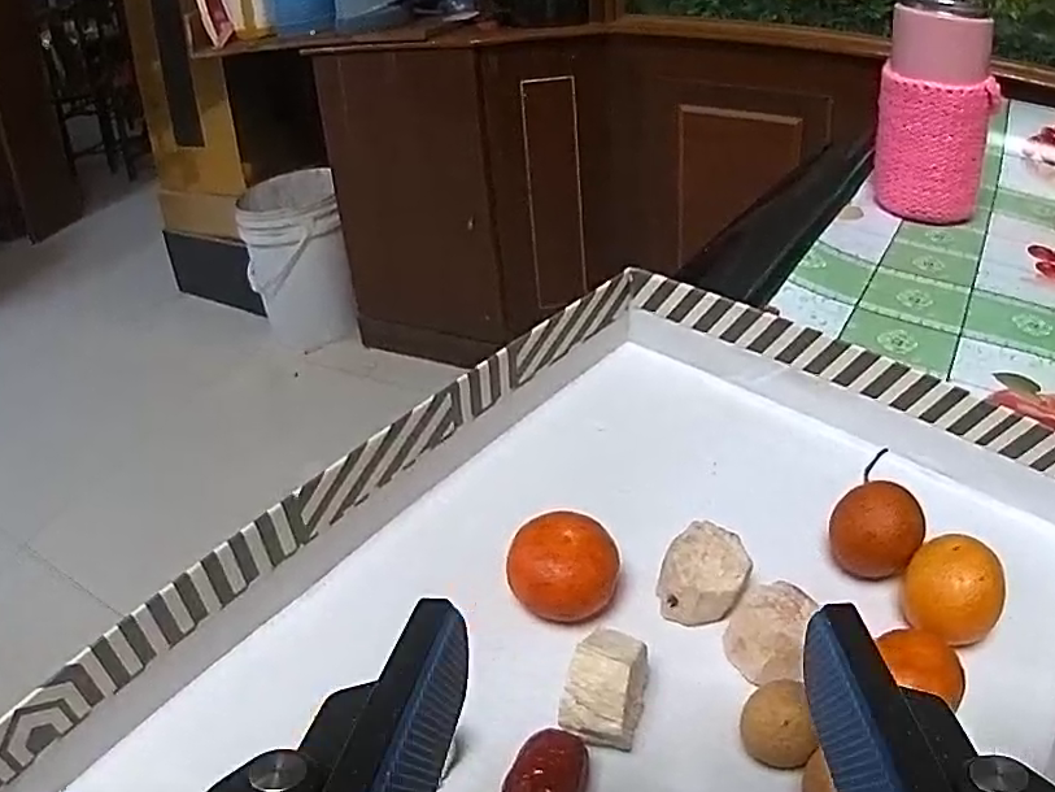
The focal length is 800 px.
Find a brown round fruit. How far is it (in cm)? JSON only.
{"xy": [876, 523], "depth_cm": 23.8}
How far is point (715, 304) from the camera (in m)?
0.318
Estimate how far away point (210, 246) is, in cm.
194.1
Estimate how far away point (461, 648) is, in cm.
11.6
